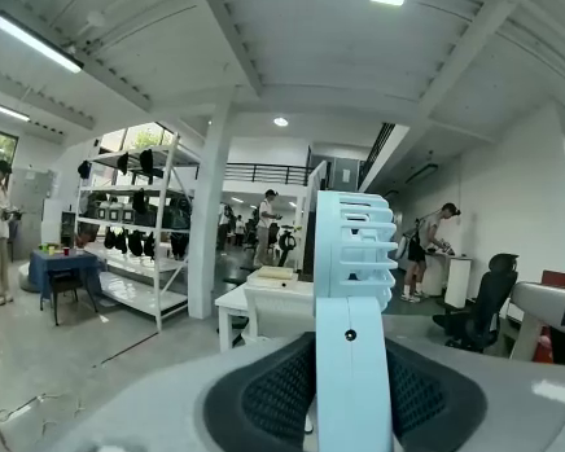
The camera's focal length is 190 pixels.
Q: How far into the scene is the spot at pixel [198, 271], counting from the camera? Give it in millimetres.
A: 2231 millimetres.
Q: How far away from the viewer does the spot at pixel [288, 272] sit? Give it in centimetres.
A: 125 centimetres.
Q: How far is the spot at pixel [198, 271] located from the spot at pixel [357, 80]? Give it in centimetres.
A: 277 centimetres.
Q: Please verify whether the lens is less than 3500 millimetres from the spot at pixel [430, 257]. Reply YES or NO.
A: YES.
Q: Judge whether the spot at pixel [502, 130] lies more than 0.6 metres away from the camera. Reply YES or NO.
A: YES.
